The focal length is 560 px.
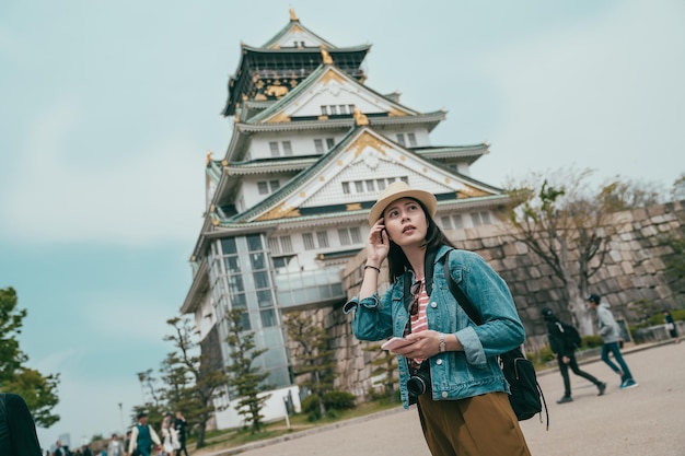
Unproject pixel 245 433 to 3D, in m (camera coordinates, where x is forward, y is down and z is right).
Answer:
(17.91, 6.52, -3.07)

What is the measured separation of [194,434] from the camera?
2880 cm

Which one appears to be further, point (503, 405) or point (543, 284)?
point (543, 284)

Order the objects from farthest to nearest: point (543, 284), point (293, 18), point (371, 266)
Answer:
point (293, 18) > point (543, 284) > point (371, 266)

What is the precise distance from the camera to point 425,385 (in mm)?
2457

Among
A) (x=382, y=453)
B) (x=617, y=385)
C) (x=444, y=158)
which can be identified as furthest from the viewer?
(x=444, y=158)

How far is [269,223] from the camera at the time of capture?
2384 cm

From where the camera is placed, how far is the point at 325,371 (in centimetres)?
2414

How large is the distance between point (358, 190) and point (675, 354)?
643 inches

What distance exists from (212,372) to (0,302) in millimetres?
10239

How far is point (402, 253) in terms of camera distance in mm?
3033

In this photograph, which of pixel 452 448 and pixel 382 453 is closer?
pixel 452 448

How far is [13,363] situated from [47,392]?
783 cm

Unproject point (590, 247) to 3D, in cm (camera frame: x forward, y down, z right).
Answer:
(2053, 72, 901)

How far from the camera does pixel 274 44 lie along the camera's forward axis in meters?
36.9

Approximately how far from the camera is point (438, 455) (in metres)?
2.65

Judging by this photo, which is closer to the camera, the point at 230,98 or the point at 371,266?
the point at 371,266

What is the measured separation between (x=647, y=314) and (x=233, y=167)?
18.5 metres

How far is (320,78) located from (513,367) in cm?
3041

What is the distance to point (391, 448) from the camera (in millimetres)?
7730

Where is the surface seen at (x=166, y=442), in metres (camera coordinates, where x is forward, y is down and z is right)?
(13.49, 5.12, -4.20)

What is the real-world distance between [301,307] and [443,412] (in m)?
21.4

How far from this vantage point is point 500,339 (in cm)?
235
